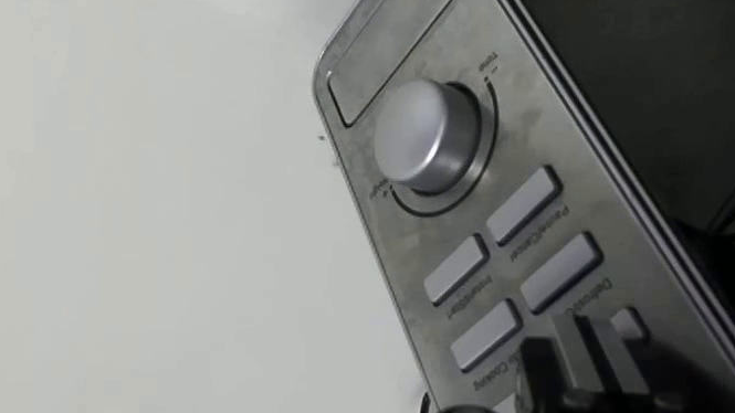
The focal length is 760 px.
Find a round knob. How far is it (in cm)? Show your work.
Pixel: (426, 138)
Opposite edges: (410, 190), (441, 83)
Size in pixels = √((441 - 410)² + (190 - 83)²) = 111 px
True size ≈ 3.0 cm
Distance from the camera = focal length × true size / size in pixels = 760 × 3.0 / 111 = 20.5 cm
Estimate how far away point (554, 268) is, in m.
0.18
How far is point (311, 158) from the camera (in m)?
0.33
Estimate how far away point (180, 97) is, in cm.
28.5
